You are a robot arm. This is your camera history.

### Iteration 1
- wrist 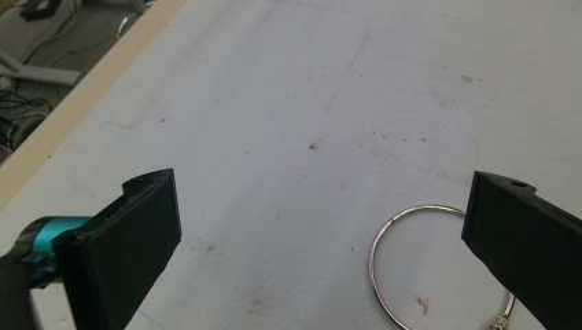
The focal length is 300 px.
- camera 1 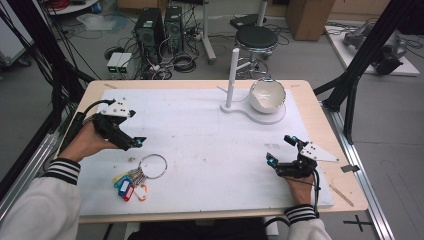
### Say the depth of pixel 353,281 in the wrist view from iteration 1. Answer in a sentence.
Looking through the camera, pixel 353,281 in the wrist view from iteration 1 is about 20.1 centimetres away.

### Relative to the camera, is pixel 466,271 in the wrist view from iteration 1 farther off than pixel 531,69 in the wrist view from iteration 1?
no


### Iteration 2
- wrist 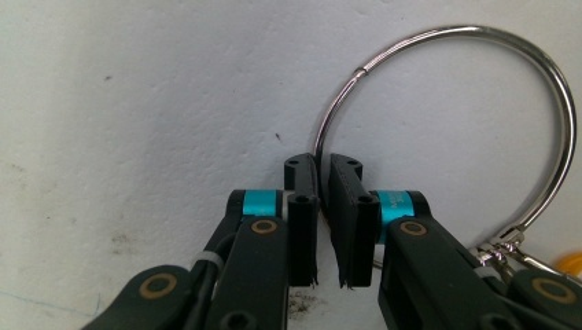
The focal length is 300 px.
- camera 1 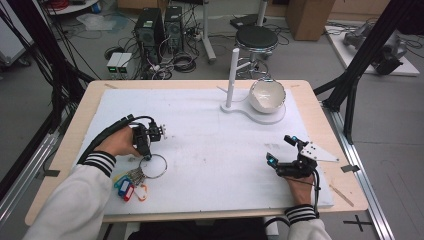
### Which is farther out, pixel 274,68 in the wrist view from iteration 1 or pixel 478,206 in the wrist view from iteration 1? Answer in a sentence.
Looking at pixel 274,68 in the wrist view from iteration 1 and pixel 478,206 in the wrist view from iteration 1, the one further back is pixel 274,68 in the wrist view from iteration 1.

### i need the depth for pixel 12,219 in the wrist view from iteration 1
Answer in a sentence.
Pixel 12,219 in the wrist view from iteration 1 appears at a camera distance of 27.5 centimetres.

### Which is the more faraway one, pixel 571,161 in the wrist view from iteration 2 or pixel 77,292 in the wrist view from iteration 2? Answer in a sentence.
When pixel 571,161 in the wrist view from iteration 2 and pixel 77,292 in the wrist view from iteration 2 are compared by camera distance, the farther is pixel 77,292 in the wrist view from iteration 2.

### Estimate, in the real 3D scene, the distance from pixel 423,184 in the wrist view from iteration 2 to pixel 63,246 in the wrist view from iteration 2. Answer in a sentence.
Pixel 423,184 in the wrist view from iteration 2 and pixel 63,246 in the wrist view from iteration 2 are 14.5 centimetres apart.

